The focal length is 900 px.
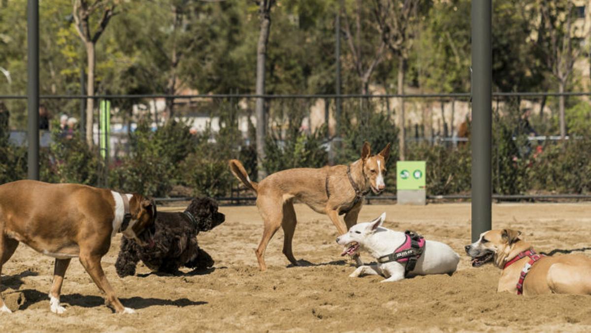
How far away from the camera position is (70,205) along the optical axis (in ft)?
27.2

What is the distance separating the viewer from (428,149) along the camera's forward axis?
2138 cm

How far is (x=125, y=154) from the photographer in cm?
2122

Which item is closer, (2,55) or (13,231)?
(13,231)

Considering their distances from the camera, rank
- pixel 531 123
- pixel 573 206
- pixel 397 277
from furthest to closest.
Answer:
pixel 531 123, pixel 573 206, pixel 397 277

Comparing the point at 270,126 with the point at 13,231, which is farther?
the point at 270,126

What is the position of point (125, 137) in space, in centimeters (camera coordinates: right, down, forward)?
(-480, -82, 2553)

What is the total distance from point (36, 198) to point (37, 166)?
5.35m

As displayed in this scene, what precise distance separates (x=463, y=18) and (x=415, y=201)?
34.0 metres

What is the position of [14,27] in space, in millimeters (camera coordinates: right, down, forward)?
(-15314, -7570, 49188)

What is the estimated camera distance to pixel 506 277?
354 inches

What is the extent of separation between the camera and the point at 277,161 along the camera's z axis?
67.5ft

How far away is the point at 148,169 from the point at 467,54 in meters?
34.4

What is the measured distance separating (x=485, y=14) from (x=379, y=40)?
3261cm

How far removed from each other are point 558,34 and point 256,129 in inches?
827

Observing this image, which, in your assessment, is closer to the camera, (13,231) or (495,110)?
(13,231)

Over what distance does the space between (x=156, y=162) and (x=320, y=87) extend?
33272 millimetres

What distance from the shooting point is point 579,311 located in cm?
762

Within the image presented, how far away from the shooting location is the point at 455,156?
835 inches

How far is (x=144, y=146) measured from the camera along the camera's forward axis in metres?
20.5

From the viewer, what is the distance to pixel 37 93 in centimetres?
1340

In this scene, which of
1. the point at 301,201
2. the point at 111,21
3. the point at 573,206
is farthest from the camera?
the point at 111,21

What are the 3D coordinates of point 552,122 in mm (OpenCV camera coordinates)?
(6523, -1111, 22875)
